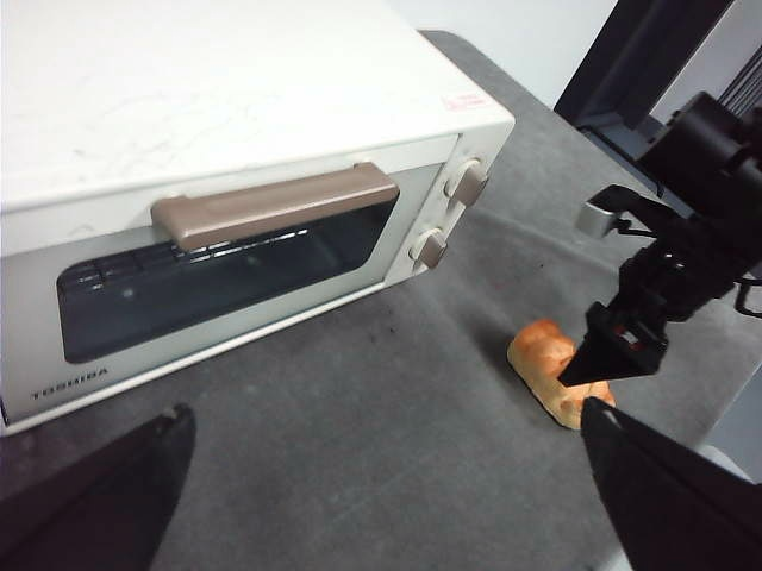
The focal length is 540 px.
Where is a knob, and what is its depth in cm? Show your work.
Pixel: (430, 246)
Opposite edges: (420, 262), (440, 229)
Span in the image = √((440 − 420)² + (262 − 229)²) = 39 px
Actual span ≈ 3.4 cm
Distance = focal length × actual span / span in the image = 540 × 3.4 / 39 = 47.1 cm
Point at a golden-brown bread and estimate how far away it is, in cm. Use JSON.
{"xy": [541, 350], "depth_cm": 50.1}
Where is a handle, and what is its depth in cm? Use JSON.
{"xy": [205, 220], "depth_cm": 24.4}
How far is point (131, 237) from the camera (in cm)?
25.3
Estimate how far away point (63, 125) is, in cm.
23.4
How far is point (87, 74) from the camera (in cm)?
26.1
